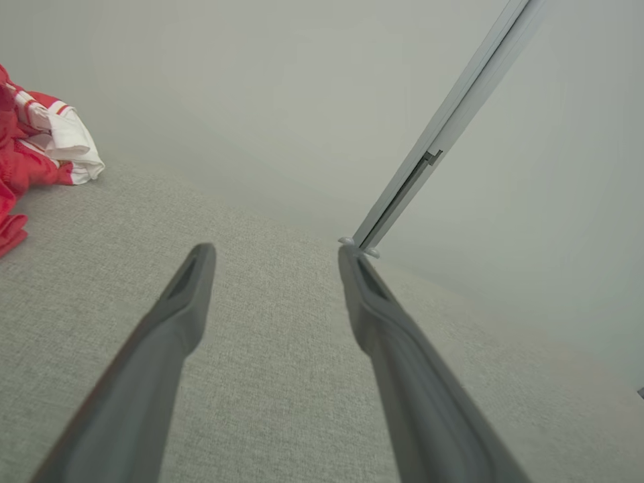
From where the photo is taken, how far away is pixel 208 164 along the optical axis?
69.3 cm

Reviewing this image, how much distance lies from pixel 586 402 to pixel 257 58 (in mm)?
724

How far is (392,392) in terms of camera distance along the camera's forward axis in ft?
0.22

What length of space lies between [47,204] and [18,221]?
6.2 centimetres

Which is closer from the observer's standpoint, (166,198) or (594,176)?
(166,198)

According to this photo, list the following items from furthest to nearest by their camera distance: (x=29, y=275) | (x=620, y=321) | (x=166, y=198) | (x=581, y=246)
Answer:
(x=620, y=321) → (x=581, y=246) → (x=166, y=198) → (x=29, y=275)

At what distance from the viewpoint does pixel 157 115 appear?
0.64m

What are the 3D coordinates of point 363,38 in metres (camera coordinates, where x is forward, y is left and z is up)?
(0.584, -0.075, 0.366)

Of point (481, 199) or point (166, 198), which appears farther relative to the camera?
point (481, 199)

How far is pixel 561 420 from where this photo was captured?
0.36 metres

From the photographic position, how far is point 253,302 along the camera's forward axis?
28.0cm

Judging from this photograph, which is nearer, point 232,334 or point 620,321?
point 232,334

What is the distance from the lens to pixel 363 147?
686 millimetres

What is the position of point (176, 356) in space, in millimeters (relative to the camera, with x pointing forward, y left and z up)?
(72, 33, -26)

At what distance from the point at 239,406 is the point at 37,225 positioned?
21.3 centimetres

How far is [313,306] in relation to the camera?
316 mm

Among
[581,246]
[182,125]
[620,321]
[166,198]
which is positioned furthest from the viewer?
[620,321]

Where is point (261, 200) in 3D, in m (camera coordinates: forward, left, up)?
(0.739, 0.140, 0.093)

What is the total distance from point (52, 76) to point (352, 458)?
0.82 metres

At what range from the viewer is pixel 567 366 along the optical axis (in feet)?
1.62

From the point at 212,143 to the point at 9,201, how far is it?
1.663 ft

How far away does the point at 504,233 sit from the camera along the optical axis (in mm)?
797

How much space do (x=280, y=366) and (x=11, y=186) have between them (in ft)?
0.78
